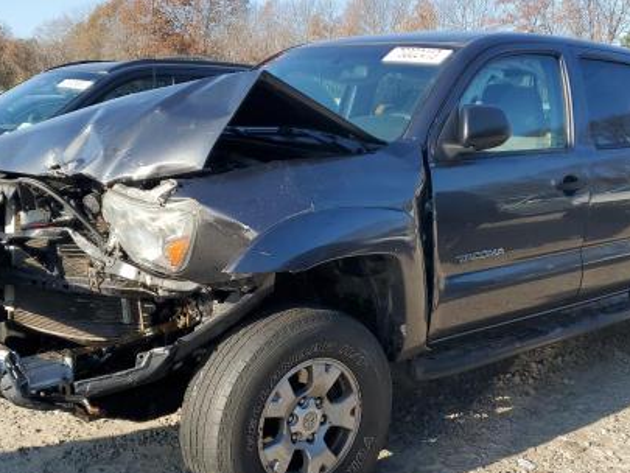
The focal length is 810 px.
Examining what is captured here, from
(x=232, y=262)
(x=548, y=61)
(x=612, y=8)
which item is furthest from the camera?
(x=612, y=8)

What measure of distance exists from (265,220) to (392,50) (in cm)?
161

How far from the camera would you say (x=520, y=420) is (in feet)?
13.6

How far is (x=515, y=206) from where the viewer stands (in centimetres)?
374

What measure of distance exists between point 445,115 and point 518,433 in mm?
1645

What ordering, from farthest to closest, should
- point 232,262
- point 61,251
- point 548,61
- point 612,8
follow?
point 612,8 > point 548,61 > point 61,251 > point 232,262

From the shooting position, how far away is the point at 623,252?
448 centimetres

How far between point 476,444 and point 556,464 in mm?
388

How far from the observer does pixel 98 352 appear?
118 inches

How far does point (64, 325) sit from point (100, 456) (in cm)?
77

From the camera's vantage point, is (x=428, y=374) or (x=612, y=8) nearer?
(x=428, y=374)

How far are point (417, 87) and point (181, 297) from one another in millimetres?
1491

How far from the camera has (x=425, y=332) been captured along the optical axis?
3.46 meters

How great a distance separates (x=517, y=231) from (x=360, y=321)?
0.94 metres

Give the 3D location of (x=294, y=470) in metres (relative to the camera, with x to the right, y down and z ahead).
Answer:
(-0.08, 0.89, 3.07)

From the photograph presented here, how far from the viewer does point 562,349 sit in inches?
209

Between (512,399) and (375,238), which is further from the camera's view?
(512,399)

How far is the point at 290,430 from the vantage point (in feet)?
9.84

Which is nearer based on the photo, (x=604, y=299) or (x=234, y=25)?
(x=604, y=299)

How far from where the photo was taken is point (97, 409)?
2917 millimetres

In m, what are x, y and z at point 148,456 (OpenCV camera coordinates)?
(-0.74, 0.98, 3.62)

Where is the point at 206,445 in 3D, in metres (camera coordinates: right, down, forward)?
(-0.38, 0.73, 2.82)

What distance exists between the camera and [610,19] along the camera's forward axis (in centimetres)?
3716
